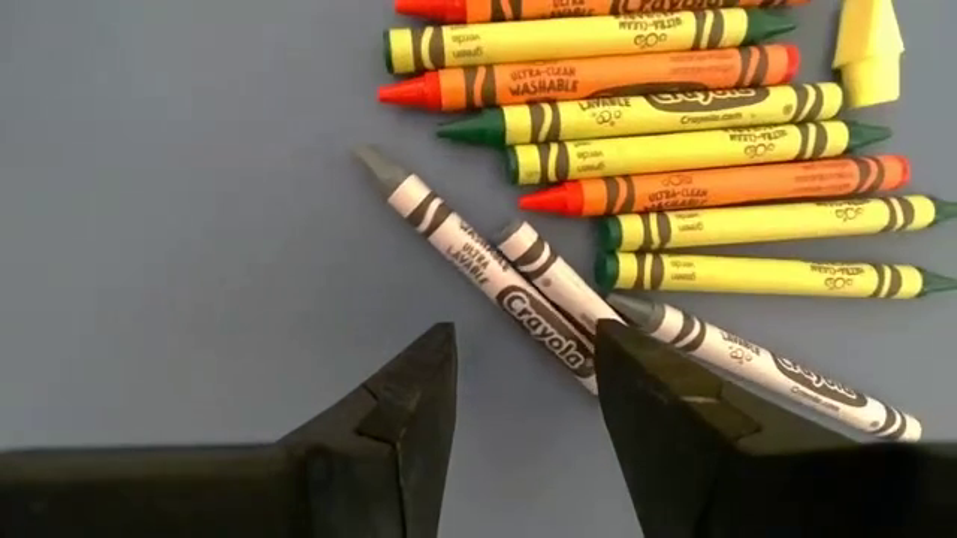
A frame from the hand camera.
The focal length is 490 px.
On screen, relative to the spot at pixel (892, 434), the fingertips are higher.
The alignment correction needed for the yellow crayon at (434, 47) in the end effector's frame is 2 cm to the left and 6 cm up.
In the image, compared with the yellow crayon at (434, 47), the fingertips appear lower.
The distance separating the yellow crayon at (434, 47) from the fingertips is 7 cm.
